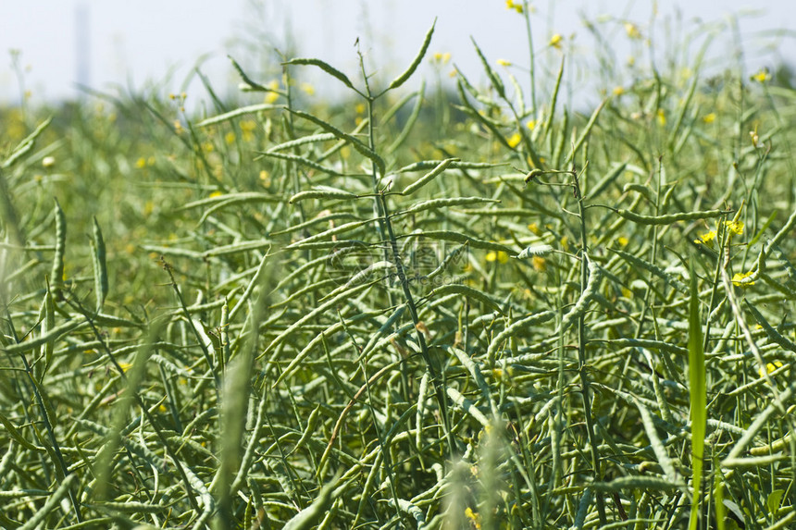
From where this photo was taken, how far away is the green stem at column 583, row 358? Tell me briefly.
Somewhere near 25.9 in.
